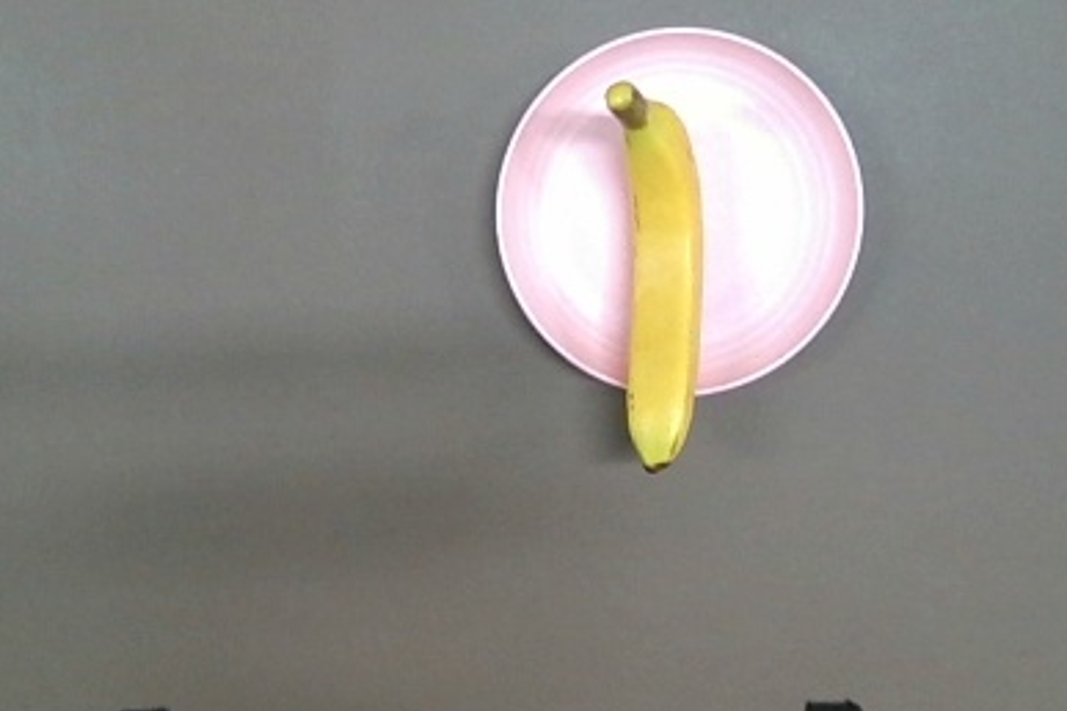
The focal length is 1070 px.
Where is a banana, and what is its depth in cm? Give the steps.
Location: (657, 279)
Edges: (650, 101), (674, 458)
Apparent size = sqrt((674 - 650)**2 + (458 - 101)**2) = 358 px
True size ~ 18.0 cm
Depth = focal length * true size / apparent size = 1070 * 18.0 / 358 = 53.8 cm
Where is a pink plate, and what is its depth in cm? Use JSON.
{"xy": [789, 197], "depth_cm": 58.1}
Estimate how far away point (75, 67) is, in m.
0.59
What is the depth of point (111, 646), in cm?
63.2
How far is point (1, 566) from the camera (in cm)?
62.6
